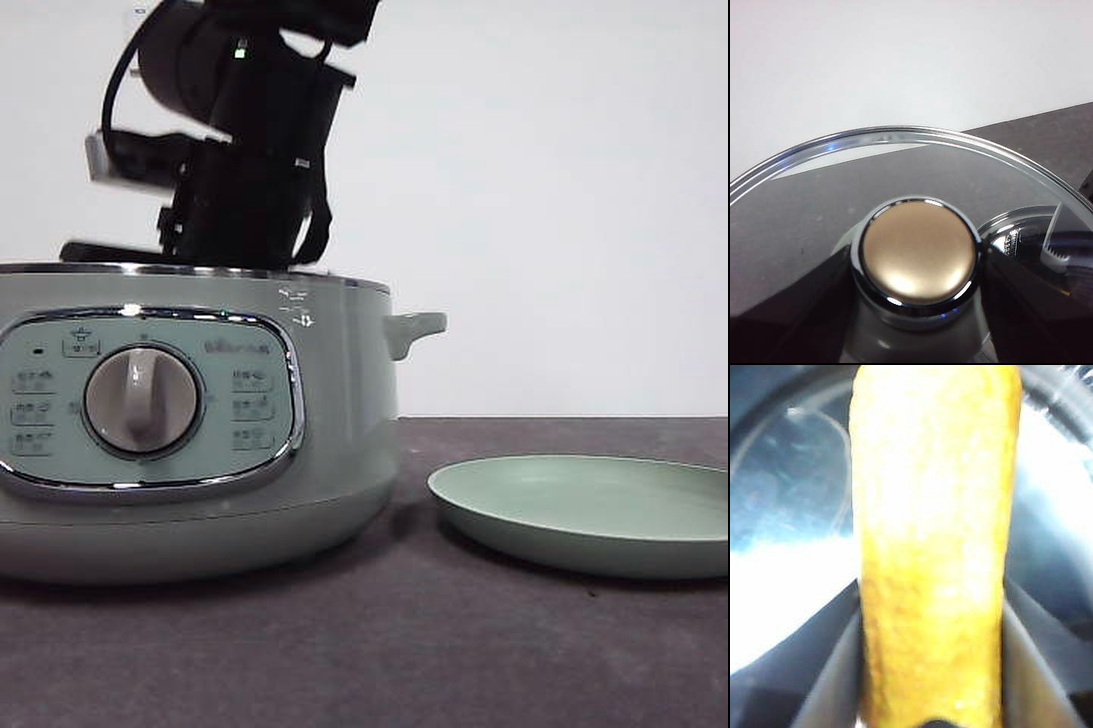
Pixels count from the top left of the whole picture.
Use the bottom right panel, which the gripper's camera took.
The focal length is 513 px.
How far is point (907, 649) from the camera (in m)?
0.099
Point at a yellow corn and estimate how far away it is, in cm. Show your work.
Location: (936, 511)
Endpoints: (858, 540), (1008, 540)
Span in the image = 1008 - 858 = 150 px
Physical span ~ 3.0 cm
Depth = focal length * physical span / span in the image = 513 * 3.0 / 150 = 10.3 cm
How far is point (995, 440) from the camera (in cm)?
9.8
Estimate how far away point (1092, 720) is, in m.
0.073
